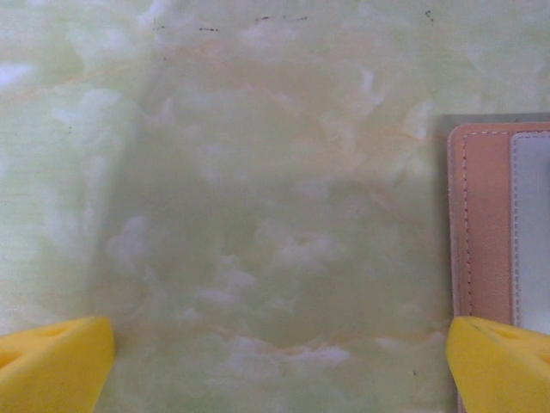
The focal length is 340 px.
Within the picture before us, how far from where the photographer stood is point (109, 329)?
9.2 centimetres

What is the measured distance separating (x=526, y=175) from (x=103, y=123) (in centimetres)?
12.1

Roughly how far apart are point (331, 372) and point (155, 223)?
67 mm

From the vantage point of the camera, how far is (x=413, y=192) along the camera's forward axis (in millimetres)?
101

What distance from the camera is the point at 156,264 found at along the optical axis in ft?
0.316

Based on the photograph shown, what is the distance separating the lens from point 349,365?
9.8 centimetres

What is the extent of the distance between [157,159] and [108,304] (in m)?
0.043

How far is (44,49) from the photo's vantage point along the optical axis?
3.80 inches

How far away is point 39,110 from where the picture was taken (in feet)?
0.315

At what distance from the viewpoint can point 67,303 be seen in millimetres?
95

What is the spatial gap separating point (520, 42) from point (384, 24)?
1.71 inches

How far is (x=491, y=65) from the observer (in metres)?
0.104

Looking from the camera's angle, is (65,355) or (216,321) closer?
(65,355)

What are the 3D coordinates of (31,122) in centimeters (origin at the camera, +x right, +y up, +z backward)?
(-7.0, 2.4, -9.6)

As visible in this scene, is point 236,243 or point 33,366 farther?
point 236,243

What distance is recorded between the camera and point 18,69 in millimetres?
96

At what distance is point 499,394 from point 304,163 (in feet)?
0.235

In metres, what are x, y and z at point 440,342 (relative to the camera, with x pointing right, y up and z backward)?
(0.049, -0.040, -0.100)

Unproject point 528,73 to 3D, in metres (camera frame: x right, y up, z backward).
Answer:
(0.079, 0.041, -0.104)

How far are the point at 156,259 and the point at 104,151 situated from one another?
0.035m
